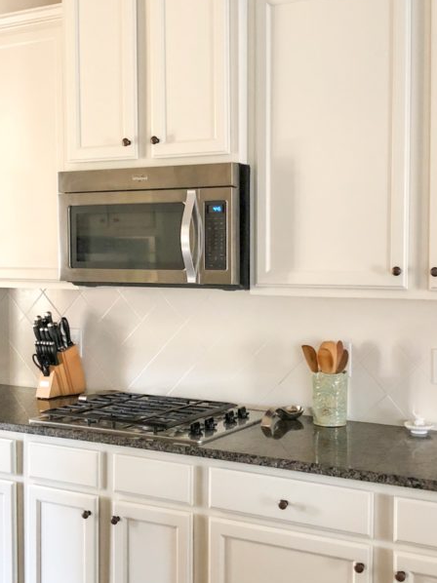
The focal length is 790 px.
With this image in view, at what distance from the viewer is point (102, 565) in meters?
2.67

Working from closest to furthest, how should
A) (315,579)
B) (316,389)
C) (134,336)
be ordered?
(315,579) < (316,389) < (134,336)

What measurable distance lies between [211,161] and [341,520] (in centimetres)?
122

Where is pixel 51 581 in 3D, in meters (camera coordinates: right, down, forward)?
(-0.58, 1.01, 2.77)

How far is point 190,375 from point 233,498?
0.85 meters

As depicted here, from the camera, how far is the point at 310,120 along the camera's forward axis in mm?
2534

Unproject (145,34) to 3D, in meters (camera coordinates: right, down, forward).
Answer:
(-0.25, -0.89, 2.75)

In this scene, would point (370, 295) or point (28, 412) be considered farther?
point (28, 412)

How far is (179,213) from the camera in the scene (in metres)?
2.70

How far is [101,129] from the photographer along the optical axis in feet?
9.36

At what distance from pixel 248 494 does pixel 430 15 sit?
1527 millimetres

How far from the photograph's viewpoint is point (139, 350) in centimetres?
331

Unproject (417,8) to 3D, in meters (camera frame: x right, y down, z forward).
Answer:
(0.59, -0.85, 2.35)

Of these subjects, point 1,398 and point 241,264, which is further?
point 1,398

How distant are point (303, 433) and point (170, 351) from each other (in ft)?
2.63

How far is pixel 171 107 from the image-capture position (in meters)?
2.71

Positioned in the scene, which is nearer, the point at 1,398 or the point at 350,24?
the point at 350,24

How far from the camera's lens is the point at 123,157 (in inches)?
111

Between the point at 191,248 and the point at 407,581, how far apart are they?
1.22 meters

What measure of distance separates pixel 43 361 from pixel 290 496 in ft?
4.74

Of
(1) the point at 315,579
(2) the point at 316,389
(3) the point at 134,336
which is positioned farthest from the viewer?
(3) the point at 134,336

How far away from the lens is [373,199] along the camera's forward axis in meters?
2.44

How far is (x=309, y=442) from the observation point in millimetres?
2509
